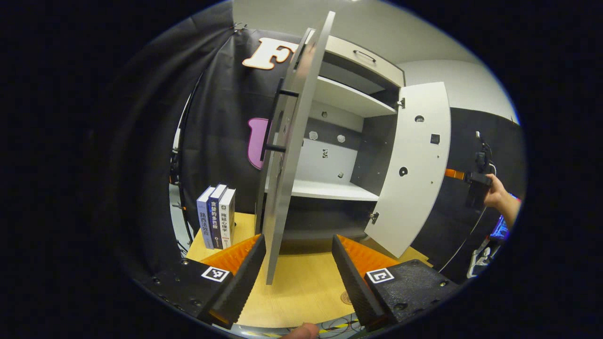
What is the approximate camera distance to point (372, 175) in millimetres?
664

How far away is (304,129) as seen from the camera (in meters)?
0.183

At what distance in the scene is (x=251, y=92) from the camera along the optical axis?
2.033 ft

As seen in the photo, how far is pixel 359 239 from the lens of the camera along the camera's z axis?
620 mm

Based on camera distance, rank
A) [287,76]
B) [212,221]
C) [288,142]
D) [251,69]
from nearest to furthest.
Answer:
1. [288,142]
2. [287,76]
3. [212,221]
4. [251,69]

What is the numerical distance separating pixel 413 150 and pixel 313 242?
0.626 metres

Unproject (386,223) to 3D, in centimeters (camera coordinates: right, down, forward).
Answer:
(33.4, 22.8, 49.3)

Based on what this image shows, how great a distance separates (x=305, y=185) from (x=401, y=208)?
0.386m

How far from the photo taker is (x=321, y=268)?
0.470 m

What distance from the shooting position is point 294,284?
1.211 feet

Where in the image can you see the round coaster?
(346, 297)

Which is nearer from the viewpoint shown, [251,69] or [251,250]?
[251,250]

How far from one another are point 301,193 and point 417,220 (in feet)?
1.337

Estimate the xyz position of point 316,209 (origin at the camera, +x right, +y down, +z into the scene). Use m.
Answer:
(0.081, 0.225, 0.771)

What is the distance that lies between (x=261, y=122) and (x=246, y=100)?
157mm

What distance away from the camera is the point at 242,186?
0.751 m

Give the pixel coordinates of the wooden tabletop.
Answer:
(301, 287)

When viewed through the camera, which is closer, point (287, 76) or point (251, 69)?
point (287, 76)

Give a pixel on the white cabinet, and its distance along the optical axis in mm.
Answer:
(330, 190), 568 mm

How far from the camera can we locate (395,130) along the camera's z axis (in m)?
0.539
